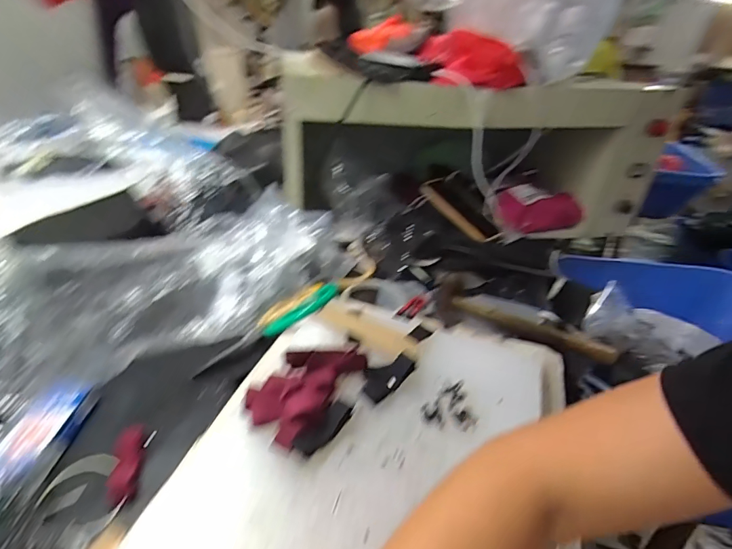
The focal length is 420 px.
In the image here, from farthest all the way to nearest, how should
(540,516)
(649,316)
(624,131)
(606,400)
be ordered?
(649,316) > (624,131) > (606,400) > (540,516)

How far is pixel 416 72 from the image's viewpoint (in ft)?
2.05

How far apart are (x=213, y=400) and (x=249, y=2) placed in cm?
125.7

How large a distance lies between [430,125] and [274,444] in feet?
1.70

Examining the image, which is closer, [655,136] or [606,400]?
[606,400]

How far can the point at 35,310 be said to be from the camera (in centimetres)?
41.9

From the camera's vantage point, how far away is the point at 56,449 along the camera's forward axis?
0.36 m

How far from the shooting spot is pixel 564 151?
0.78 m

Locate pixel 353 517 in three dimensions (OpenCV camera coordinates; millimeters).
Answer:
(-9, 172, 296)

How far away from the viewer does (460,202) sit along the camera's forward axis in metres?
0.83

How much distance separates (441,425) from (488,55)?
554 millimetres

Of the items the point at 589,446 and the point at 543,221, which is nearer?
the point at 589,446

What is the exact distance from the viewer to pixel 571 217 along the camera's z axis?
806 mm

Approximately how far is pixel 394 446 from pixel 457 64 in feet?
1.85

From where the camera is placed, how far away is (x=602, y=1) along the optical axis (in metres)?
0.74

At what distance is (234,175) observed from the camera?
2.056 feet

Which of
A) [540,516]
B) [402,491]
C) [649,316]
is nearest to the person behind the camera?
[540,516]

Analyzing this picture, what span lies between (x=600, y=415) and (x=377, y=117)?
1.673 feet

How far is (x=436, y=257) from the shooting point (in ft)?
2.23

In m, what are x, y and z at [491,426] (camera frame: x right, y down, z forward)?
(0.113, 0.136, 0.374)

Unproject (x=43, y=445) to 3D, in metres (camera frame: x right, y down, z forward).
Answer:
(-0.276, 0.146, 0.357)

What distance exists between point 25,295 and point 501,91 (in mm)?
671

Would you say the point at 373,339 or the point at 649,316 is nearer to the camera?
the point at 373,339
